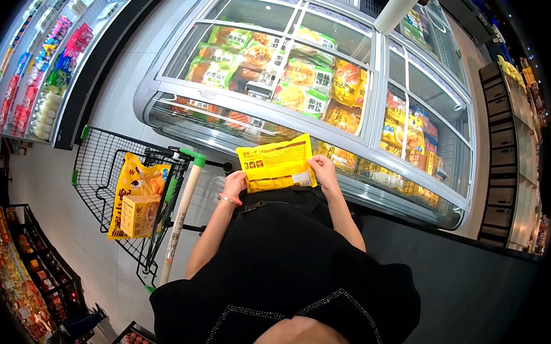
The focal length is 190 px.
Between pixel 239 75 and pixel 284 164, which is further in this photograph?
pixel 239 75

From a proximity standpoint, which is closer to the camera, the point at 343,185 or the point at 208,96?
the point at 208,96

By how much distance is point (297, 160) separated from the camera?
519mm

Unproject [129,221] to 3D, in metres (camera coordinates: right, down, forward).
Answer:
(-0.483, 0.169, 0.479)

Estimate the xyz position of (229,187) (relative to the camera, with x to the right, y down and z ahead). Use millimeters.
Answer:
(-126, 44, 509)

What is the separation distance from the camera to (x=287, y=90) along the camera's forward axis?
0.786 meters

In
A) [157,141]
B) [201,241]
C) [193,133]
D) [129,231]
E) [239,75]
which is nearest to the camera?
[201,241]

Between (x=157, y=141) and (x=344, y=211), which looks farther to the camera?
(x=157, y=141)

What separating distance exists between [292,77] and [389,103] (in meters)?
0.645

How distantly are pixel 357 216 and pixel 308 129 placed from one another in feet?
2.464

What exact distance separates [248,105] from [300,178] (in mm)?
262

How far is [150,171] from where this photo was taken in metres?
0.607

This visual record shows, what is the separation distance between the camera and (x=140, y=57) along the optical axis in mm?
1354

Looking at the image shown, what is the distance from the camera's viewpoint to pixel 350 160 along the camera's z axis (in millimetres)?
1020

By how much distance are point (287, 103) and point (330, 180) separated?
0.439 meters

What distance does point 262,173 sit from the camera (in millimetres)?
553

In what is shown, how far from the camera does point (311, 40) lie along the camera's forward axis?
75.9cm

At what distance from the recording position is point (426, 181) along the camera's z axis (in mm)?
570

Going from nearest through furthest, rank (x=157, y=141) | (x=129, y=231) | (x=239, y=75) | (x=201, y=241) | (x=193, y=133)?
(x=201, y=241) < (x=129, y=231) < (x=193, y=133) < (x=239, y=75) < (x=157, y=141)

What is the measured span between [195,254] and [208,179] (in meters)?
1.036

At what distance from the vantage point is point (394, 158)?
1.851 ft

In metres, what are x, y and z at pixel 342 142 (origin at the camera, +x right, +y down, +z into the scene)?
(0.208, -0.092, 0.562)

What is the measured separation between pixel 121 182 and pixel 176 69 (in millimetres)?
579
